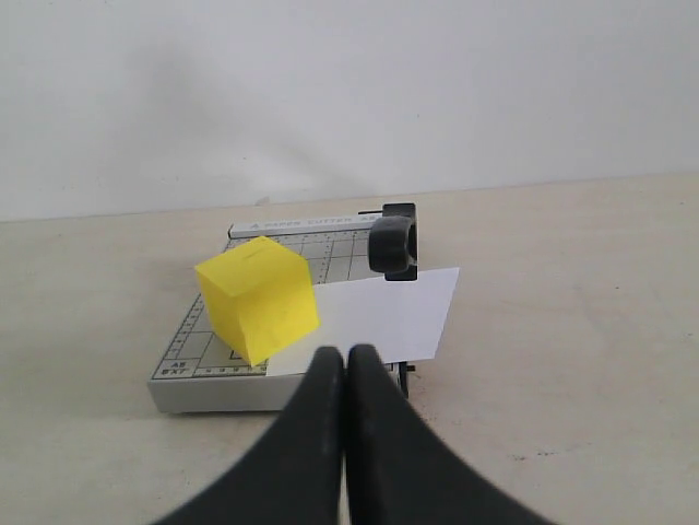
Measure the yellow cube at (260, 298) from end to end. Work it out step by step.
True size: about 8.4 cm
Opposite edges: (237, 247), (284, 348)
Apparent size = sqrt((284 - 237)^2 + (348 - 247)^2) = 111 px
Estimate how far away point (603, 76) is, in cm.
59.2
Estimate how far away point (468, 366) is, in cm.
40.9
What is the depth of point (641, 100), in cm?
60.1
